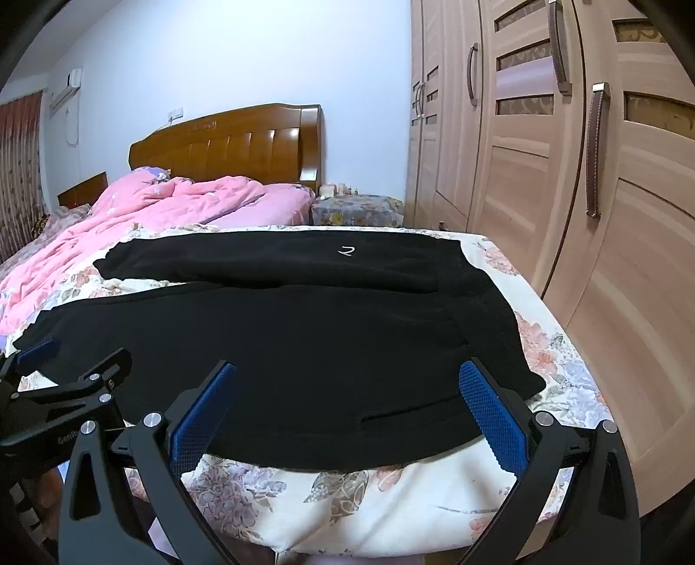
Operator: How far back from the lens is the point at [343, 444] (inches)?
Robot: 7.7 inches or so.
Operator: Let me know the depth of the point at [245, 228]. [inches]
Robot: I'd estimate 24.2 inches.
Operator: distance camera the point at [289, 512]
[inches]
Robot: About 5.7 inches from the camera.
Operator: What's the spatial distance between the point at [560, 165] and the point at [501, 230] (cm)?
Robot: I get 23.7 centimetres.
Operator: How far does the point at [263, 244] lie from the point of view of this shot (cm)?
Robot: 49.9 centimetres, roughly.
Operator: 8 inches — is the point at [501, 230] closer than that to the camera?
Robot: nope
